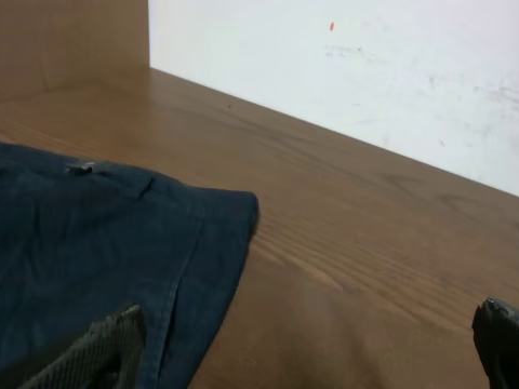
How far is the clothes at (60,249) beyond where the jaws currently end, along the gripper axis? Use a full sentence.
The forward offset of the clothes at (60,249) from the gripper's fingertips along the gripper's pointing direction is 158 millimetres.
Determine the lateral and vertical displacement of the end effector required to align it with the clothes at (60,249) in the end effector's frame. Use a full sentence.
In the end effector's frame, pointing the fingers straight at the clothes at (60,249) calls for a shift of 199 millimetres to the left and 88 millimetres down.
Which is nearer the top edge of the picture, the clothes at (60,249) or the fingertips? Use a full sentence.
The clothes at (60,249) is closer to the top edge than the fingertips.
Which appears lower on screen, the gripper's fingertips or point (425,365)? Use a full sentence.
In the picture, point (425,365) appears lower than the gripper's fingertips.
